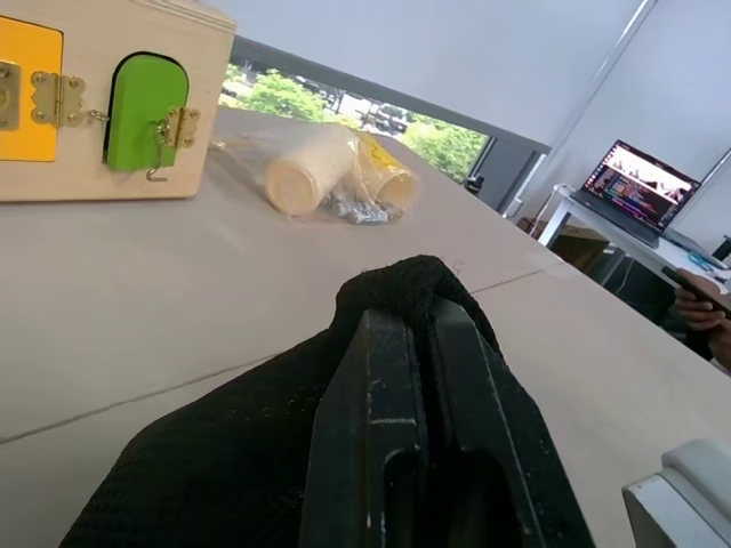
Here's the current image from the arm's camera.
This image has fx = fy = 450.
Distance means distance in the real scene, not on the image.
As the crow flies, the spot at pixel (79, 200) to the spot at pixel (170, 176) is 6 cm.
Depth-wise, of the spot at pixel (170, 176) and the spot at pixel (131, 345), the nearer is the spot at pixel (131, 345).
The z-distance from the camera to the spot at pixel (213, 267) is 29 cm.
Along the camera's viewing axis, the spot at pixel (41, 208) is 26 cm out.
The distance from the camera to the spot at pixel (308, 202) is 38 cm.
